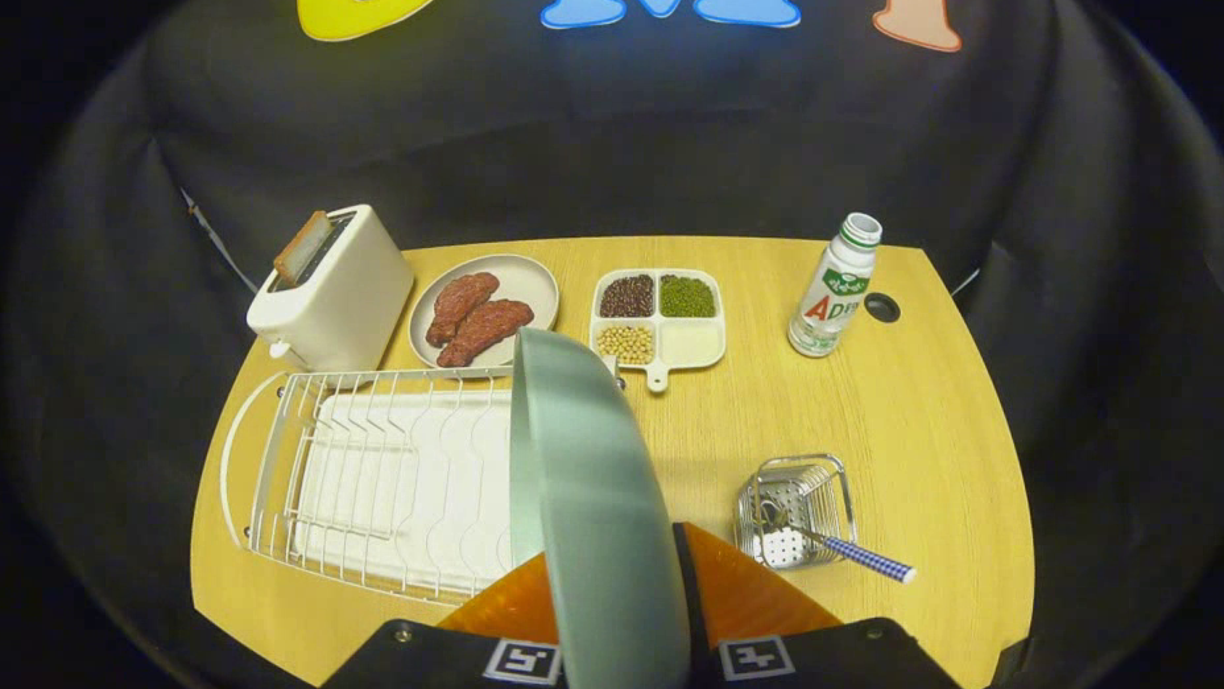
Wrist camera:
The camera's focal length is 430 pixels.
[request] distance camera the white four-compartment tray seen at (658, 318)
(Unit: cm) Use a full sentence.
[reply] The estimated depth of the white four-compartment tray seen at (658, 318) from the camera is 50.0 cm.
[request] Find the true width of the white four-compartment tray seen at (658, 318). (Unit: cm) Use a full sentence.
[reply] From the image, the width of the white four-compartment tray seen at (658, 318) is estimated at 15.6 cm.
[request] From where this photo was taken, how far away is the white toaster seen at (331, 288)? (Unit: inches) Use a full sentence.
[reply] The camera sees the white toaster seen at (331, 288) at a depth of 14.5 in.
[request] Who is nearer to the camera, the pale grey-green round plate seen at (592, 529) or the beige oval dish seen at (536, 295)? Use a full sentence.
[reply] When the pale grey-green round plate seen at (592, 529) and the beige oval dish seen at (536, 295) are compared by distance to the camera, the closer is the pale grey-green round plate.
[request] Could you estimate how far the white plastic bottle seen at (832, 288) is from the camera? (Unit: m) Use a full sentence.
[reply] Along the camera's viewing axis, the white plastic bottle seen at (832, 288) is 0.388 m out.
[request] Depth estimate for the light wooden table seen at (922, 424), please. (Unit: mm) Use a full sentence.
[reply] From the lens, the light wooden table seen at (922, 424) is about 428 mm away.
